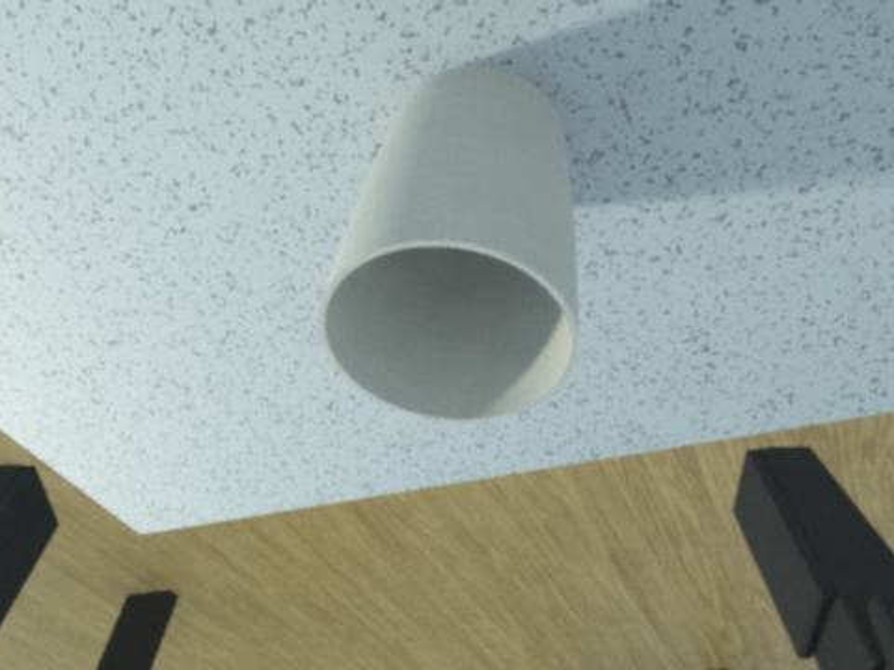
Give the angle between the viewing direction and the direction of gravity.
approx. 46°
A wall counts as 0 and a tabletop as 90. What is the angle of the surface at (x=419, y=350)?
approx. 1°
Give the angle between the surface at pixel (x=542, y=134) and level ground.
approx. 86°
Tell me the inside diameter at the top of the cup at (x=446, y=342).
approx. 7.3 cm
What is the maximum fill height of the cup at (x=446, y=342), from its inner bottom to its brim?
approx. 10.5 cm
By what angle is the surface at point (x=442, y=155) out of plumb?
approx. 2°
